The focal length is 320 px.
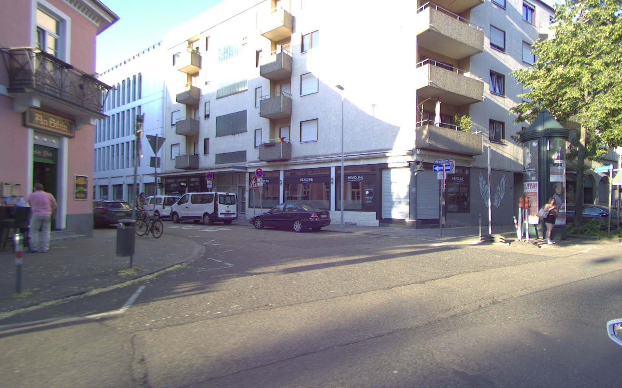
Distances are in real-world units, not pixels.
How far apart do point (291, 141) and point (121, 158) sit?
2444 centimetres

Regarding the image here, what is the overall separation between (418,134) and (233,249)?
11258 mm

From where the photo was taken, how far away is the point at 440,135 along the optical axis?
16.6 m

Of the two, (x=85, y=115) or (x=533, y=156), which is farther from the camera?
(x=533, y=156)

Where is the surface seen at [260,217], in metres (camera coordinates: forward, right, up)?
(17.03, -2.84, -1.09)

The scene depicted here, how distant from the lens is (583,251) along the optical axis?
953 cm

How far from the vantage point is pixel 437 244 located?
10933mm

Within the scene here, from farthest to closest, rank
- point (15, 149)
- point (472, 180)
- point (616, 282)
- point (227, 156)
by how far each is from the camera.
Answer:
1. point (227, 156)
2. point (472, 180)
3. point (15, 149)
4. point (616, 282)

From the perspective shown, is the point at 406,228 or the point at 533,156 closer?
the point at 533,156

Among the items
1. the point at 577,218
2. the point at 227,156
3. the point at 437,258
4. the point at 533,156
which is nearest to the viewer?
the point at 437,258

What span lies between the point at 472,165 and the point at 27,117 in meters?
20.6

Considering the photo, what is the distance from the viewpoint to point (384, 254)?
8863mm

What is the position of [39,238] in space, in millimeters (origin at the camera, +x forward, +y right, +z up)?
(8414, -7217, -1076)

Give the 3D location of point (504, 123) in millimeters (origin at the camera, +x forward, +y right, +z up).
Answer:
(21097, 12676, 4631)

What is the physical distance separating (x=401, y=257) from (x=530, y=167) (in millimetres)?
9031

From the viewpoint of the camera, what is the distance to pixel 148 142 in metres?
13.0

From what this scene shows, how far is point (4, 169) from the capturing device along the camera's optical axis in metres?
9.02

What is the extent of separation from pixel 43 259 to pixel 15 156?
4.10 m

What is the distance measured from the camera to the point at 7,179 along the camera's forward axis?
9108mm

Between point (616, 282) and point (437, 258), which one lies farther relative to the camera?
point (437, 258)

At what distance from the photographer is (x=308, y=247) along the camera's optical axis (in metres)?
10.0

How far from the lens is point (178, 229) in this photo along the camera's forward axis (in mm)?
15485

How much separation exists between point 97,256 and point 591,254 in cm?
1346
